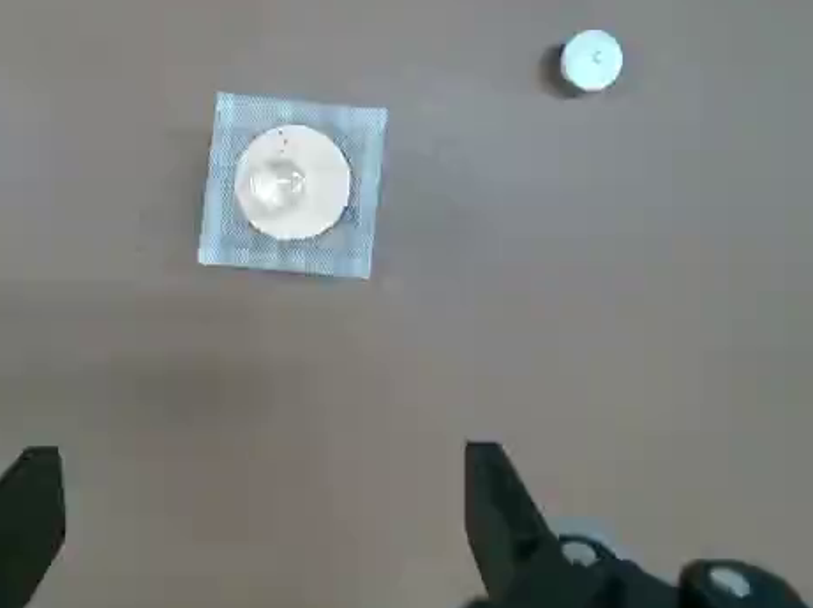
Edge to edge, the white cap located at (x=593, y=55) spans 2.0 in.
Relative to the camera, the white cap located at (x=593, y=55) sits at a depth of 23.0 in.
